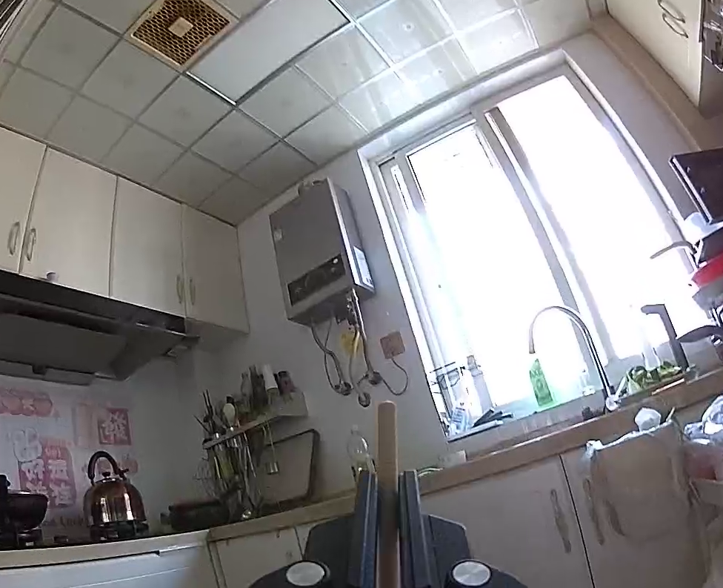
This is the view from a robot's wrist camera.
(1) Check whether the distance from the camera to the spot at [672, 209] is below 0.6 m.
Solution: No.
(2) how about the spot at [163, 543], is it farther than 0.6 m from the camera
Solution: Yes.
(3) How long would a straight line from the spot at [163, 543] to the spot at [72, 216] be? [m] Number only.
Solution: 1.26
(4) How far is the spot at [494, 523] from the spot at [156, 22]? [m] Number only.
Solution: 1.82
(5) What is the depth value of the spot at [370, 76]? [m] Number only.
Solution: 1.80
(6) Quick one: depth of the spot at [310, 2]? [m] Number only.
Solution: 1.40
